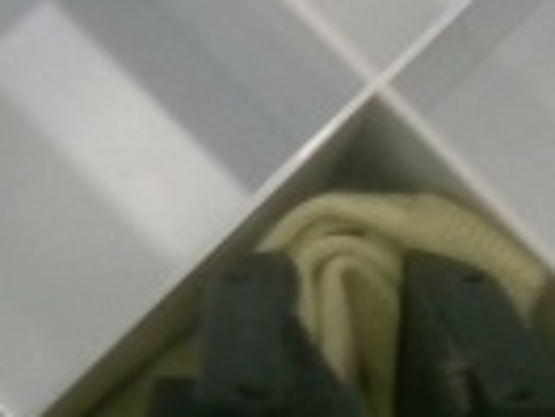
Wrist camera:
Depth to pixel (258, 389), please. Report lengths in centimeters. Answer in a sentence. -> Pixel (258, 389) is at a depth of 7.7cm.
is pixel (380, 330) further away than 20cm from cam
(yes/no) -> No
Is it pixel (191, 313) or pixel (35, 18) that's farther from the camera? Answer in a sentence. -> Between pixel (191, 313) and pixel (35, 18), the one lying at greater depth is pixel (35, 18).
what is distance of pixel (510, 360) to the camera
Report lengths in centimeters. Answer in a sentence. -> The z-distance from the camera to pixel (510, 360) is 8.2cm.
What's the range from the camera to pixel (124, 250)? Report lengths in centimeters. Answer in a sentence. -> As far as I can tell, pixel (124, 250) is 15.6cm from the camera.
For the log: distance between pixel (35, 18) and pixel (258, 389)? Report lengths in centimeters. Answer in a sentence. -> The 3D distance between pixel (35, 18) and pixel (258, 389) comes to 10.6cm.
Where along the depth axis is pixel (229, 48), counting from the camera? Report lengths in centimeters. Answer in a sentence. -> From where the picture was taken, pixel (229, 48) is about 14.4cm away.
